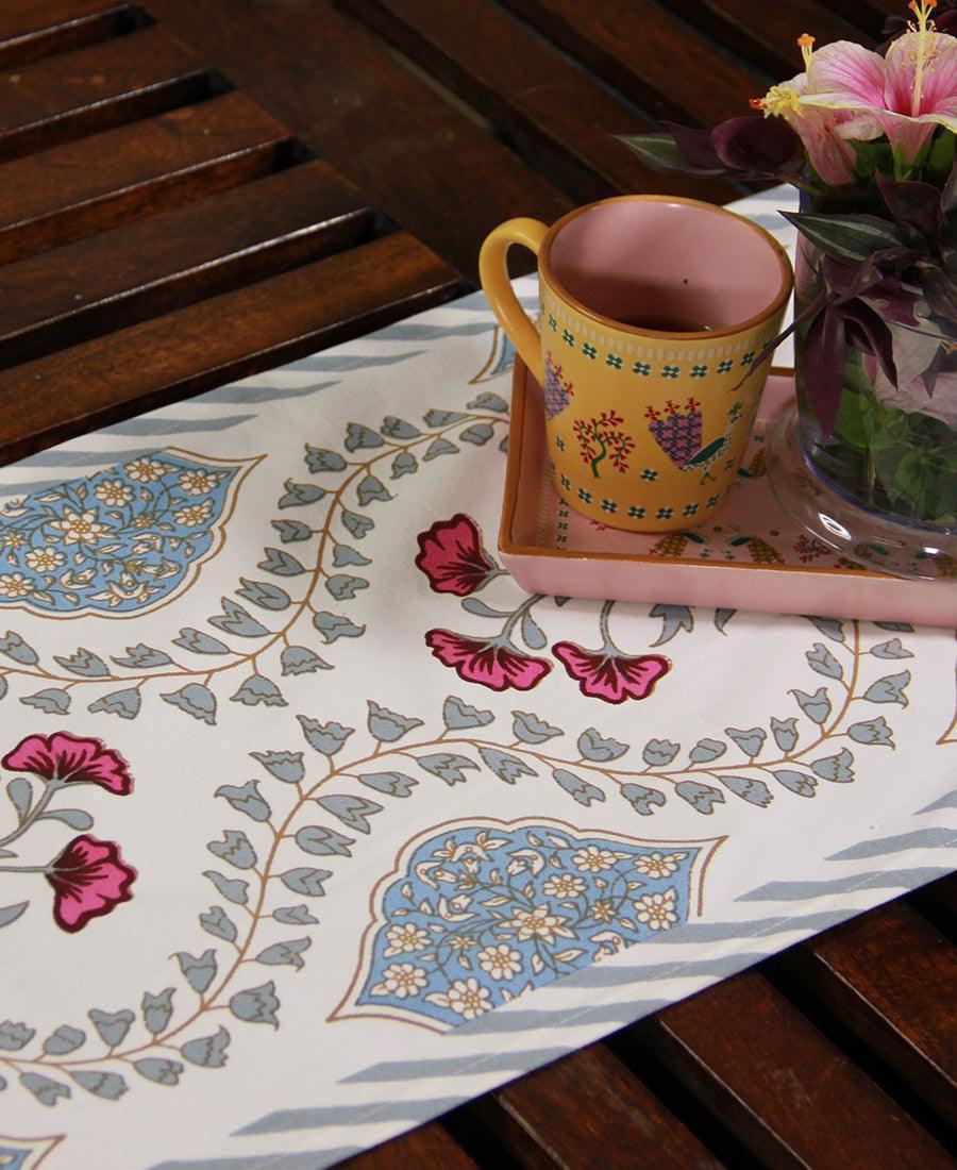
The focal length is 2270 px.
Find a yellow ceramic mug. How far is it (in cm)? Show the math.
Position in the image: (644, 350)
Edge pixels: (635, 196), (654, 530)
Apparent span = √((654 − 635)² + (530 − 196)²) = 335 px
True span ≈ 10.7 cm
Distance from the camera = focal length × true span / apparent span = 2270 × 10.7 / 335 = 72.5 cm
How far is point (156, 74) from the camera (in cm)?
93.5
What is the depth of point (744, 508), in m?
0.748
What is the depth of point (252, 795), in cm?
66.0
